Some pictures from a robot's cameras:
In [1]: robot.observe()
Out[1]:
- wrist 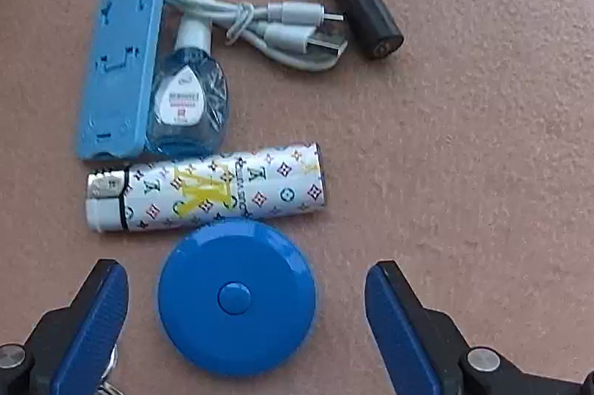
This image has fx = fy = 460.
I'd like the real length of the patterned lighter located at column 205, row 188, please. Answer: 8.1 centimetres.
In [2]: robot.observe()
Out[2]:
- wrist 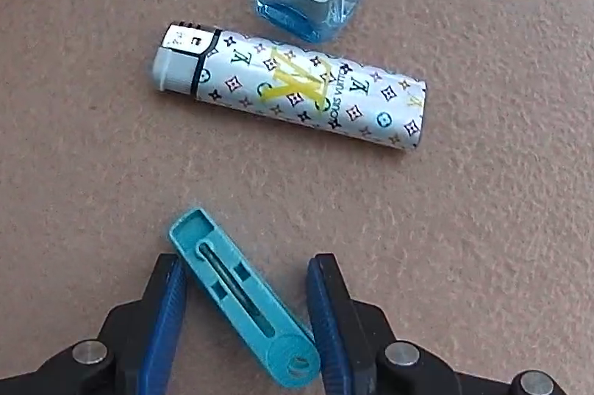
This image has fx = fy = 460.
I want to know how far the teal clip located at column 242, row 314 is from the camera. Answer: 10.8 centimetres.
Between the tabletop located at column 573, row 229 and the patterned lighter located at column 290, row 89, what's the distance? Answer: 11.2 centimetres.
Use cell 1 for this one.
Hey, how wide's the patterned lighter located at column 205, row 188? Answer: 2.1 centimetres.
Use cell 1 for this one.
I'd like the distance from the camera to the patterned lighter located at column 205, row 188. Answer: 14.7 centimetres.
